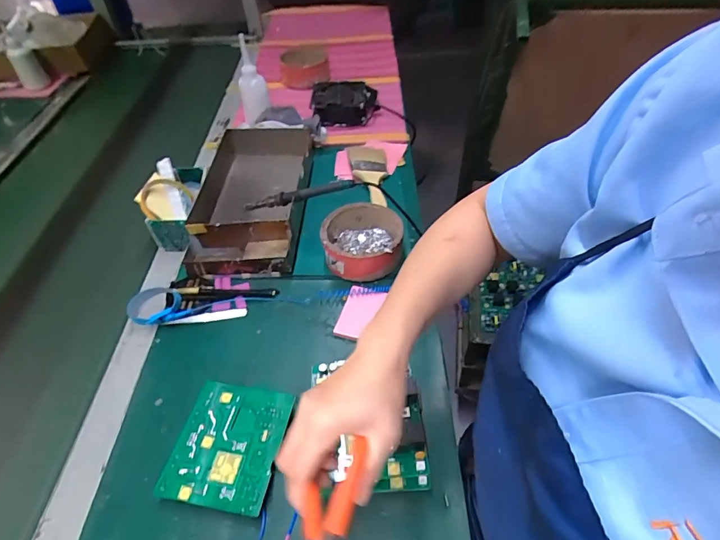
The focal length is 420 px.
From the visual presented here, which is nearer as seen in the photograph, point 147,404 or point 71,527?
point 71,527

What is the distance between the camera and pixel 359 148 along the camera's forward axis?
33.70 inches

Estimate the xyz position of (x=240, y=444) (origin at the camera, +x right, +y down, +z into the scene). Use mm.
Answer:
(-132, 192, 453)

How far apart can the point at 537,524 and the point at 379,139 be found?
79.1 cm

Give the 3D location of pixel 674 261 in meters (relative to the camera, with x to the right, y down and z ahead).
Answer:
(0.124, -0.003, 0.166)

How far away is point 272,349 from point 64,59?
1000mm

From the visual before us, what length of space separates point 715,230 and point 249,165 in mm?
781

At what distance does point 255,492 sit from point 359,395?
0.233 m

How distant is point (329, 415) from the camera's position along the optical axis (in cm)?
26.7

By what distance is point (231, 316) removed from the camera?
1.956ft

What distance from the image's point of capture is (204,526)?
0.413 metres

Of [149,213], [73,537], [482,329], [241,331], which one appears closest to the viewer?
[73,537]

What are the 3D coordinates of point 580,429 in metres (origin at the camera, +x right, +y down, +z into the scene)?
(0.117, 0.085, 0.220)

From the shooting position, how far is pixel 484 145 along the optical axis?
118.4 centimetres

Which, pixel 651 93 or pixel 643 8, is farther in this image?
pixel 643 8

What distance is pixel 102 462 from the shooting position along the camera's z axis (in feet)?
1.525

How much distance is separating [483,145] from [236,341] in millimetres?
916

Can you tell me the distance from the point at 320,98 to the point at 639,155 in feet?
2.563

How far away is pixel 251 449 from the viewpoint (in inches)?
17.66

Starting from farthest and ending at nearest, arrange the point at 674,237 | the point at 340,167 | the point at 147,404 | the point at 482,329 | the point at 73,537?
the point at 482,329 > the point at 340,167 > the point at 147,404 > the point at 73,537 > the point at 674,237

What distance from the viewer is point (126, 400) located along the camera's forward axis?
515mm

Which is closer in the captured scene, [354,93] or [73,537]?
[73,537]

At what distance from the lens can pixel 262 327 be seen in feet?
1.905
